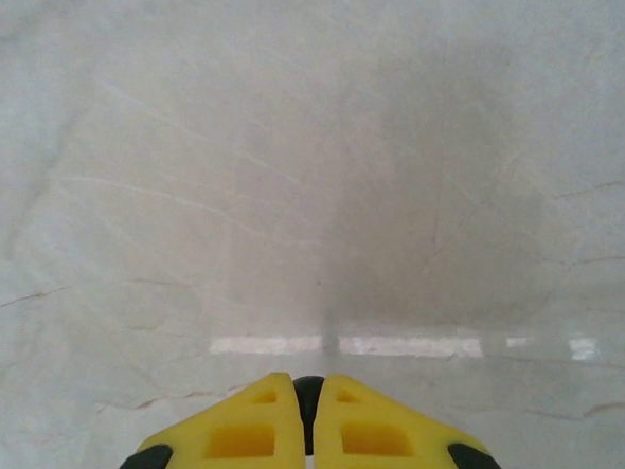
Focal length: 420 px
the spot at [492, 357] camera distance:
10.6 cm.
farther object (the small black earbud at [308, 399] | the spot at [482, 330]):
The spot at [482, 330].
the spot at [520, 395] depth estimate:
10.7 cm.
